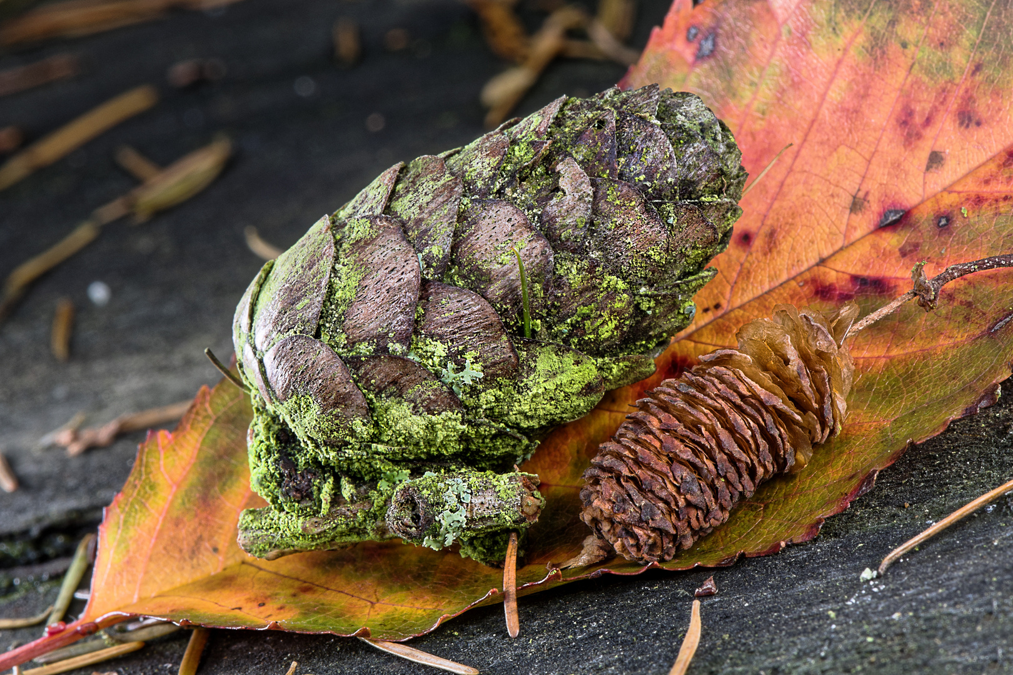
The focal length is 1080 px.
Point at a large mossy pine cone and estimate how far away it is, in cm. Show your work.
Location: (448, 317)
Edges: (241, 519), (711, 114)
Apparent size = sqrt((711 - 241)^2 + (519 - 114)^2) = 620 px
Physical size ≈ 3.3 cm
Depth = focal length * physical size / apparent size = 1080 * 3.3 / 620 = 5.7 cm
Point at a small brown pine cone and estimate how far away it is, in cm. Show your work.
Location: (720, 432)
Edges: (596, 534), (856, 315)
Apparent size = sqrt((856 - 596)^2 + (534 - 315)^2) = 340 px
Physical size ≈ 1.8 cm
Depth = focal length * physical size / apparent size = 1080 * 1.8 / 340 = 5.7 cm
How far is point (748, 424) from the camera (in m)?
0.056
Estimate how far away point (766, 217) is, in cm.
6.6
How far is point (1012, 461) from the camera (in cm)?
5.9
